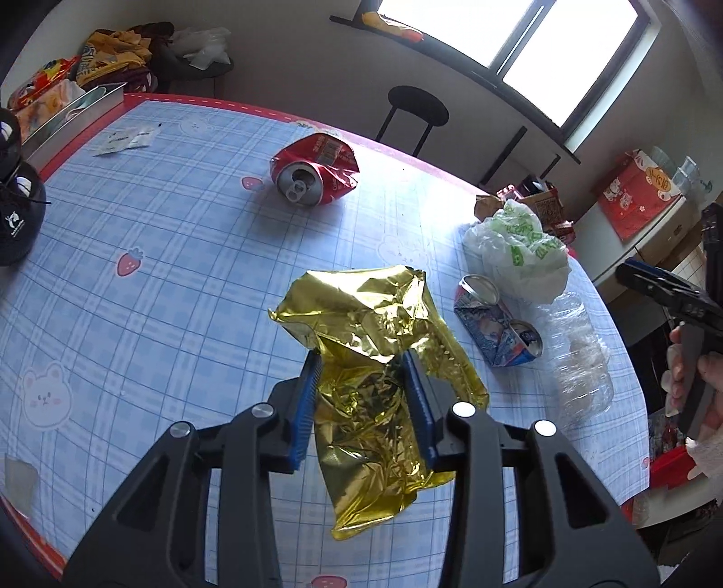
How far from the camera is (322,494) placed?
5.74 inches

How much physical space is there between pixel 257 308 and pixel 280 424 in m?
0.147

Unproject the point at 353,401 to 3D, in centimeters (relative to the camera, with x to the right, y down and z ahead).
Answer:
(-0.4, 4.6, 10.9)

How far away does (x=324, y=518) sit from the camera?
0.135 metres

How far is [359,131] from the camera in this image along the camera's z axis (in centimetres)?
110.0

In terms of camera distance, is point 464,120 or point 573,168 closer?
point 464,120

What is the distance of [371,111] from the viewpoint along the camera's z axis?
1020mm

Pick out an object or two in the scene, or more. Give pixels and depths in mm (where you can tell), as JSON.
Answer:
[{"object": "checked table", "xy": [135, 204], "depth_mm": 203}, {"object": "metal tray", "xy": [72, 118]}, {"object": "crumpled gold foil wrapper", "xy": [361, 317], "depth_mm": 122}]

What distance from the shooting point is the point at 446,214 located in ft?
1.275

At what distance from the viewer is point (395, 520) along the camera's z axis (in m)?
0.148

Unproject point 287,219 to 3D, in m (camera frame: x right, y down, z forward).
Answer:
(-0.075, -0.071, 0.266)

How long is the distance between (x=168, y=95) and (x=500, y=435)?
2.102 ft

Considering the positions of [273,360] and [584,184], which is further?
[584,184]

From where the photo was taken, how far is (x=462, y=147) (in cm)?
119.7

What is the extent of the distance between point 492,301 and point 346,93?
42.05 inches

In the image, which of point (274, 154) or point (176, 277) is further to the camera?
point (274, 154)

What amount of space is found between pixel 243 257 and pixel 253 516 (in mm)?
214

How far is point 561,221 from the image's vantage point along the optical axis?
0.308m
